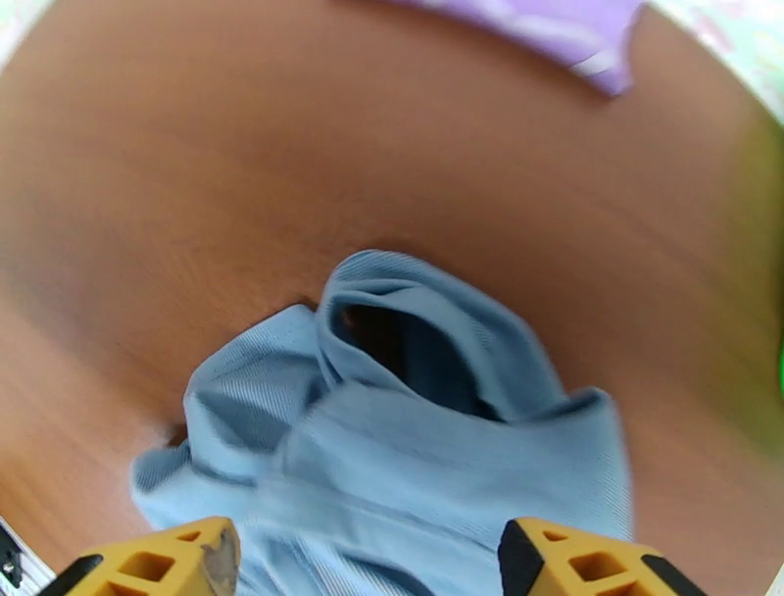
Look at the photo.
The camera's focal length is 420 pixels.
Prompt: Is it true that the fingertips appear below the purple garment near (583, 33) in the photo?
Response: Yes.

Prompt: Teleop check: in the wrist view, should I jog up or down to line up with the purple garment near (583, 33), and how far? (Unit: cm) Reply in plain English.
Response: To line the gripper up with the purple garment in its own frame, it must move 16.3 cm up.

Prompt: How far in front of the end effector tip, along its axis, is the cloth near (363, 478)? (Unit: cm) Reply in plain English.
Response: Measured along the approach axis, the fingertips are short of the cloth near (363, 478) by 4.6 cm.

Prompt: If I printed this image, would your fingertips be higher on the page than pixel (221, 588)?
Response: Yes.

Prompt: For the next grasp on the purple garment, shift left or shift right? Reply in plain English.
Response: In this image, the purple garment sits on the gripper's right.

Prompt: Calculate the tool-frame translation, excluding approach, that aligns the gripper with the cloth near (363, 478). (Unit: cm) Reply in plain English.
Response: Aligning the claw with the cloth near (363, 478) in the gripper's own frame takes 1.0 cm to the left and 3.3 cm down.

